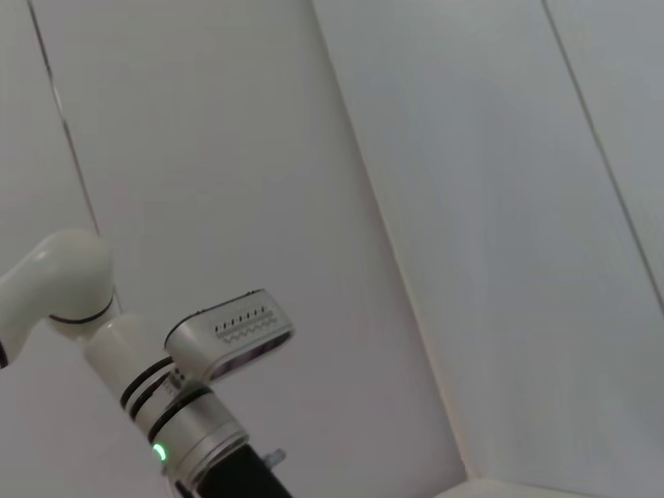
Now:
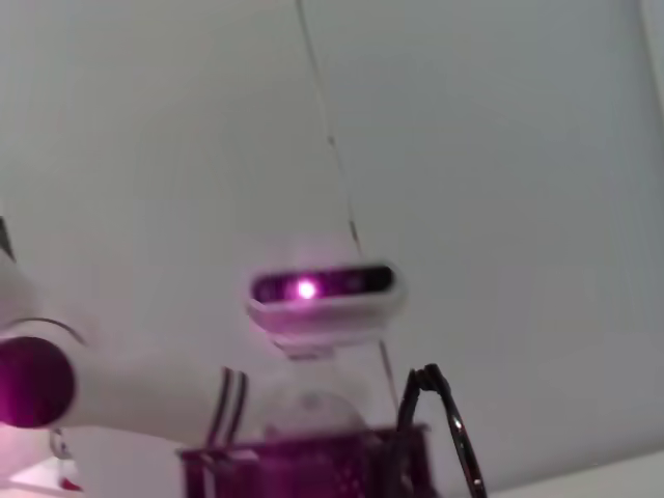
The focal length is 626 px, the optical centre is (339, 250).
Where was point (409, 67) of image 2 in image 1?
[170, 186]
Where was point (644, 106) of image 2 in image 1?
[368, 214]
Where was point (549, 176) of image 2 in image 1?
[302, 273]
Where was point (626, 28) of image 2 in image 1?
[345, 156]
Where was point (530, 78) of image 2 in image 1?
[276, 194]
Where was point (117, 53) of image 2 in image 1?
out of view
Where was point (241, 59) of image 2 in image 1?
[2, 180]
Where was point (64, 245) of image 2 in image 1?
out of view
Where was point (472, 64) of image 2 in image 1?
[226, 183]
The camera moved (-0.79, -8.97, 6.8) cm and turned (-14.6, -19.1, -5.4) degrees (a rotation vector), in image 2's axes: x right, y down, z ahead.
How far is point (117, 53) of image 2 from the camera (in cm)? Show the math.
In image 1: out of view, so can't triangulate
Depth by eye ≈ 70.6 cm
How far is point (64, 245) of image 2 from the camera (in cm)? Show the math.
In image 1: out of view, so can't triangulate
Depth by eye ≈ 71.0 cm
